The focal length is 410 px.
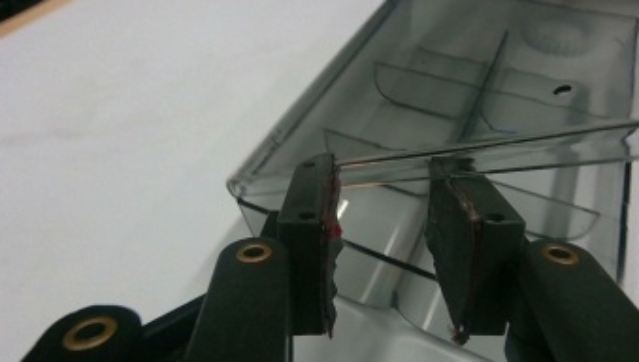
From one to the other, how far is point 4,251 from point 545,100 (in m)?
0.288

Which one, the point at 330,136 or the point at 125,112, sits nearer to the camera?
the point at 330,136

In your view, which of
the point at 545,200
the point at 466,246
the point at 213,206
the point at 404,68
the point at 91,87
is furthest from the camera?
the point at 91,87

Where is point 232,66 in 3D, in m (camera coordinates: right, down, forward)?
(-0.059, -0.079, 0.285)

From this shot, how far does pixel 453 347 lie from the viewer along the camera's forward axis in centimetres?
14.8

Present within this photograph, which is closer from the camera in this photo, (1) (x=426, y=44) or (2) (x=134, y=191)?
(2) (x=134, y=191)

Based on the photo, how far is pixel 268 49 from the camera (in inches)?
11.56

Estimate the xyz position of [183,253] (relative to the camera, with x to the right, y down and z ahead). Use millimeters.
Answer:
(-61, 33, 190)

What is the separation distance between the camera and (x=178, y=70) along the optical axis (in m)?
0.288

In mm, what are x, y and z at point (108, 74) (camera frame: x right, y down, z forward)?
(-148, -75, 295)

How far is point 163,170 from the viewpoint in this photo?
0.741 feet

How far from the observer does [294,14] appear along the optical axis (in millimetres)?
326

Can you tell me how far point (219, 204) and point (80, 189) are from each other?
79 mm

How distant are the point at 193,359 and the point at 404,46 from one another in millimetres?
241

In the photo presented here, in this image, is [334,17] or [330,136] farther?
[334,17]

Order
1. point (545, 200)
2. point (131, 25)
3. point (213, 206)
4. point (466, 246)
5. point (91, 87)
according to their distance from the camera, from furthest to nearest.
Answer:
point (131, 25) → point (91, 87) → point (213, 206) → point (545, 200) → point (466, 246)

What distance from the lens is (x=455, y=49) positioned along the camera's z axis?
0.256 m

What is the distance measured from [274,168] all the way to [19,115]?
0.212 metres

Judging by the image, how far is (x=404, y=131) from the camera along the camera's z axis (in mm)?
221

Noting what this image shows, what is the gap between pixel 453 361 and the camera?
0.478 feet

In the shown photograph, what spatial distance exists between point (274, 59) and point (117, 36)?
0.449 ft

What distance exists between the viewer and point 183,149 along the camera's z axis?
23.5cm

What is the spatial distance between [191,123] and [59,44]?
16.7 centimetres
